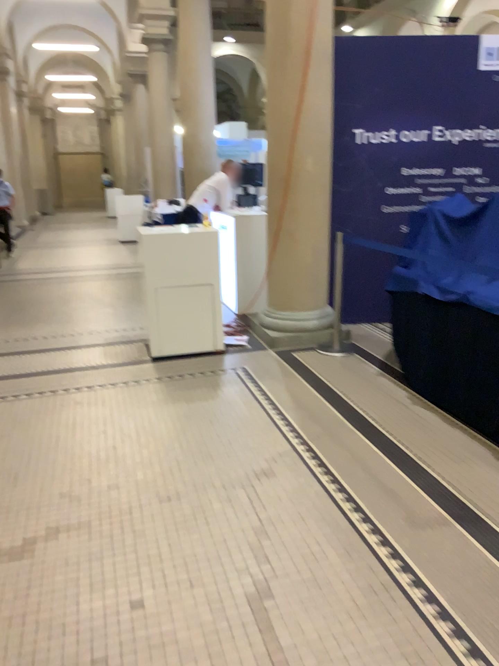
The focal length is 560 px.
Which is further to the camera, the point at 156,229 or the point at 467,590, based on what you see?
the point at 156,229

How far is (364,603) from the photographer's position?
1.88 m

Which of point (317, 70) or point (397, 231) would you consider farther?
point (397, 231)

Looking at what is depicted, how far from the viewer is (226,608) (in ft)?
6.12

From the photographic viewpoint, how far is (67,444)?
3031mm

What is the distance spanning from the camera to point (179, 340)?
4.43 metres

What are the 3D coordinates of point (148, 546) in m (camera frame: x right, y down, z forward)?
(-0.40, 0.87, 2.20)

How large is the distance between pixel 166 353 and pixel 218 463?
5.69ft

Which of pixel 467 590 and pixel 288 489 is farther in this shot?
pixel 288 489

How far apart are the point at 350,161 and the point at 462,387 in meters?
2.51

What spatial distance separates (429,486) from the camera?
2600 mm

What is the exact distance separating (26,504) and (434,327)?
243 centimetres

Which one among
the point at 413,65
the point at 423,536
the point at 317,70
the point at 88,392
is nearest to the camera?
the point at 423,536

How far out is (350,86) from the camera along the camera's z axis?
4727mm

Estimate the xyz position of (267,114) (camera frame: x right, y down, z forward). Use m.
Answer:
(0.15, -1.68, 4.42)

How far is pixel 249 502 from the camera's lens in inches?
97.6

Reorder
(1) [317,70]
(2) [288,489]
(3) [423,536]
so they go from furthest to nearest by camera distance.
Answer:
(1) [317,70]
(2) [288,489]
(3) [423,536]

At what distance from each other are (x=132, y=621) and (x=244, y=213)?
3.59m

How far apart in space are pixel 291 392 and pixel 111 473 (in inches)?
55.0

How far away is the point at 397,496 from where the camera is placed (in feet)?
8.13

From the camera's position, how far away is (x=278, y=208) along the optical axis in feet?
15.0

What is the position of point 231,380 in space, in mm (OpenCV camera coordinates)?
(-122, 385, 3959)

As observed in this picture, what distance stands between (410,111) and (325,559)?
13.0 ft
